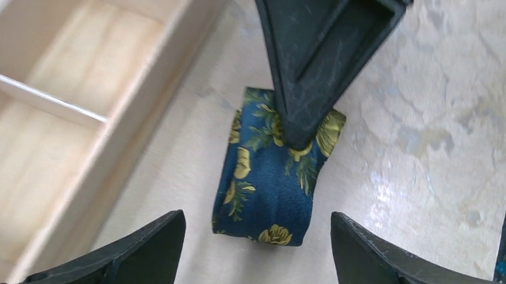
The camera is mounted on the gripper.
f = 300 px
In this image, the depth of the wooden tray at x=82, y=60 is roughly twenty-four centimetres.
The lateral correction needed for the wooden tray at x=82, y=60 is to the left.
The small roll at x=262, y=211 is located one centimetre from the end effector's fingertips.
